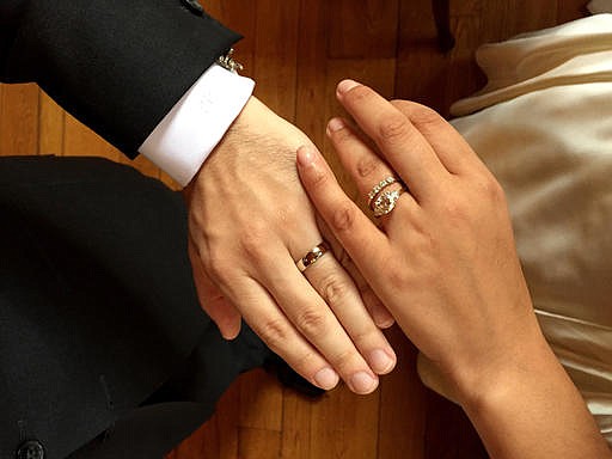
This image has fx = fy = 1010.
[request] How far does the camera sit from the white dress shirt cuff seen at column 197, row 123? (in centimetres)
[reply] 60.9
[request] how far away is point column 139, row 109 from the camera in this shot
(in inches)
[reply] 23.4
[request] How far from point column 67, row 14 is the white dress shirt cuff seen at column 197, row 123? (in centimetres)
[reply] 9.7
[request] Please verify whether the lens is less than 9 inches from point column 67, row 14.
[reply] No.
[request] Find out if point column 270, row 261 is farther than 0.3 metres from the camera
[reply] Yes.
